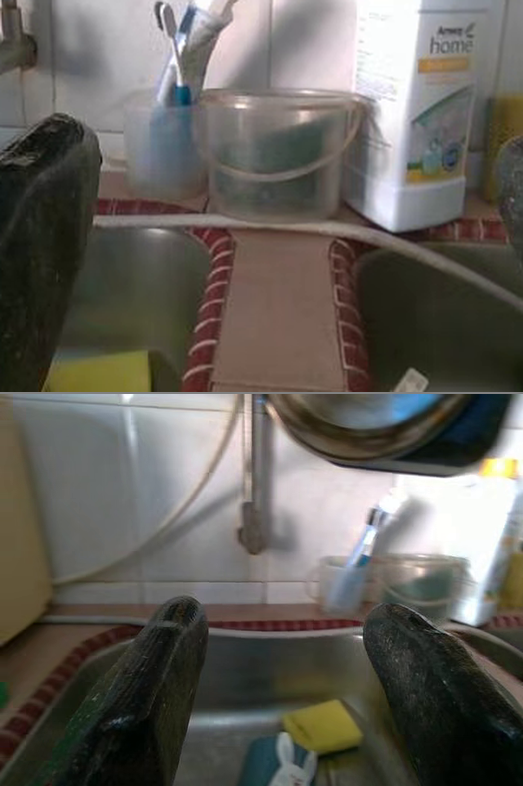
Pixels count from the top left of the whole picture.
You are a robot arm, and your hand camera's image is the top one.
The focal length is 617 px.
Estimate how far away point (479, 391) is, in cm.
47.1
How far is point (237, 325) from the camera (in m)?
0.333
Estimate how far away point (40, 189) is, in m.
0.077
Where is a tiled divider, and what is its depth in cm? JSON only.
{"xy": [271, 322], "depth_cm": 33.5}
